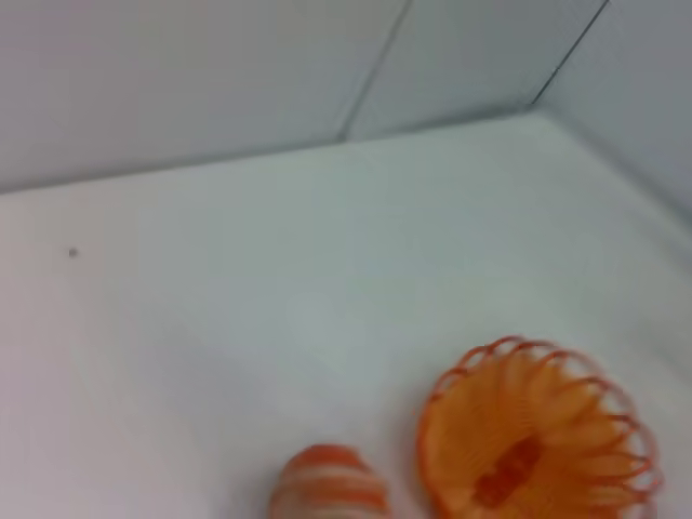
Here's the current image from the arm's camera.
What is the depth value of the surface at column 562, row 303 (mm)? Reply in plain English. 566 mm.
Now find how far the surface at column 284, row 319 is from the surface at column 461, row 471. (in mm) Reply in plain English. About 142 mm apart.
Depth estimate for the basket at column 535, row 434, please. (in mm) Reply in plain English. 425 mm or so.
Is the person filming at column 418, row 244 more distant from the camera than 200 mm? I can't answer that: there isn't a person filming in the photo.
